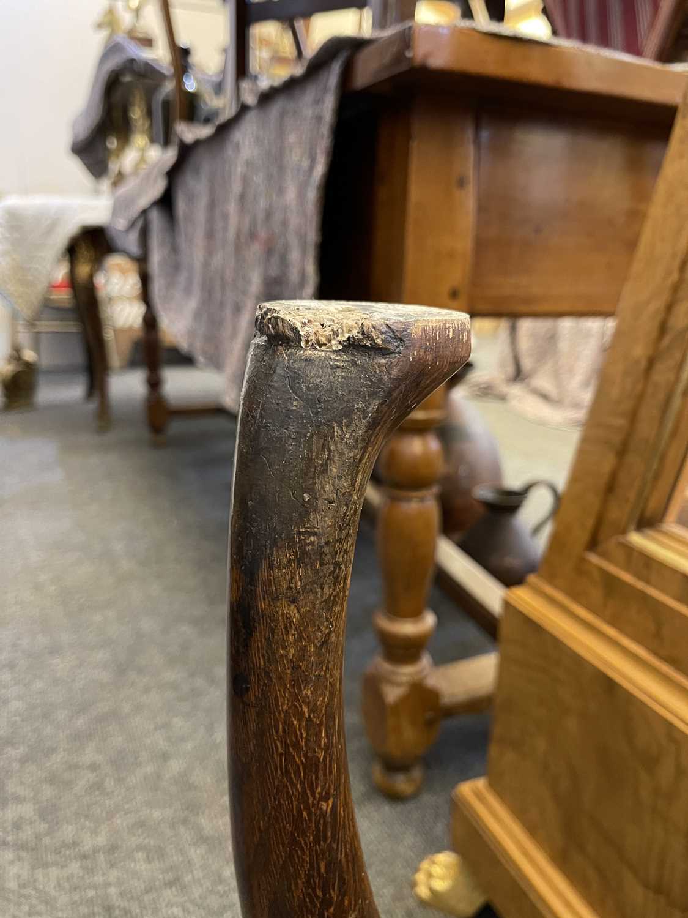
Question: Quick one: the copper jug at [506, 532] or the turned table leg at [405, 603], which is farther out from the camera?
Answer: the copper jug

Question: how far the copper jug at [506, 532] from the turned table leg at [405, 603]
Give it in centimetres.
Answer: approx. 36 cm

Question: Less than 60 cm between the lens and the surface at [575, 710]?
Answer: no

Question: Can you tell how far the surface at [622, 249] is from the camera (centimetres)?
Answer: approx. 106 cm

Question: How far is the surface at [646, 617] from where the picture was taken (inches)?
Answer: approx. 29 in

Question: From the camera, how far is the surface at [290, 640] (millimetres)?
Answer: approx. 583 mm

